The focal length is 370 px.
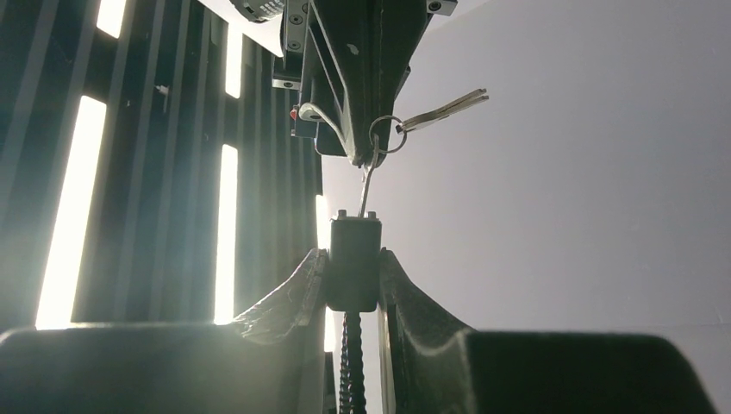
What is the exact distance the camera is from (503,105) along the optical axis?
83.2 cm

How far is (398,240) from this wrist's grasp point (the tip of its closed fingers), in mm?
758

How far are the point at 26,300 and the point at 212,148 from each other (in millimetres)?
1220

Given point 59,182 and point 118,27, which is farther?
point 118,27

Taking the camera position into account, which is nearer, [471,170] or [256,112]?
[471,170]

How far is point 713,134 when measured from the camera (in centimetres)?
62.2

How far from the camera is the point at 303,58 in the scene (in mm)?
199

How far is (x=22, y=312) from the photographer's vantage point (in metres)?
1.358

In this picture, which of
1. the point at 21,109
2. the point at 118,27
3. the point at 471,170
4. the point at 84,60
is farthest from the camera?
the point at 118,27

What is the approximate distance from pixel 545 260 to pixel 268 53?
9.496 ft

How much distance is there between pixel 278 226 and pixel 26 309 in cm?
143.3

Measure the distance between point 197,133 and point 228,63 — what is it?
70.4 centimetres

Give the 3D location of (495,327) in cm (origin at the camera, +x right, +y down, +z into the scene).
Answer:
(27.0, 23.1, 73.6)

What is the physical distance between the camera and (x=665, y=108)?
26.18 inches

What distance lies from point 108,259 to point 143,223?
0.244 metres

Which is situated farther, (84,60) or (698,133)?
(84,60)

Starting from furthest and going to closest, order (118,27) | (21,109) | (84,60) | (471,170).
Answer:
(118,27)
(84,60)
(21,109)
(471,170)

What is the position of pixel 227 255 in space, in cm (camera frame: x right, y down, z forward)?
(-77.3, 26.5, 218.6)

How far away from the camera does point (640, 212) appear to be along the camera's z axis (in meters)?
0.649

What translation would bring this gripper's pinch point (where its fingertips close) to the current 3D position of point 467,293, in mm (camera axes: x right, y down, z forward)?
(230, 156, 630)

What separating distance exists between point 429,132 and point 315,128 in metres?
0.689

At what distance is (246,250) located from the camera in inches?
91.01

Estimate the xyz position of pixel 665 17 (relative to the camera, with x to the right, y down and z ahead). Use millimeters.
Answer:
(583, -366, 700)

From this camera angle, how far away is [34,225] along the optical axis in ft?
4.826

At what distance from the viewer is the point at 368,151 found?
13.7 centimetres

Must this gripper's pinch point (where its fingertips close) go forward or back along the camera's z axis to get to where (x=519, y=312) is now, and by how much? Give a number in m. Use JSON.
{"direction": "forward", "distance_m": 0.569}

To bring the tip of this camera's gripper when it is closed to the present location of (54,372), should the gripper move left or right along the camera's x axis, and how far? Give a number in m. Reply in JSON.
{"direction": "left", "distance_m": 0.023}
